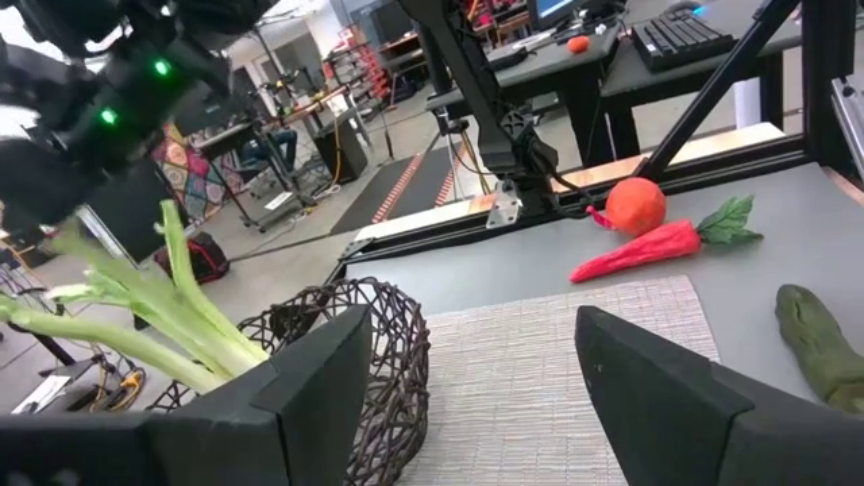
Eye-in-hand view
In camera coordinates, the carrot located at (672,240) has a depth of 47.6 centimetres.
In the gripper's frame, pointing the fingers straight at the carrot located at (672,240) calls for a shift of 24.8 centimetres to the right and 10.1 centimetres down.
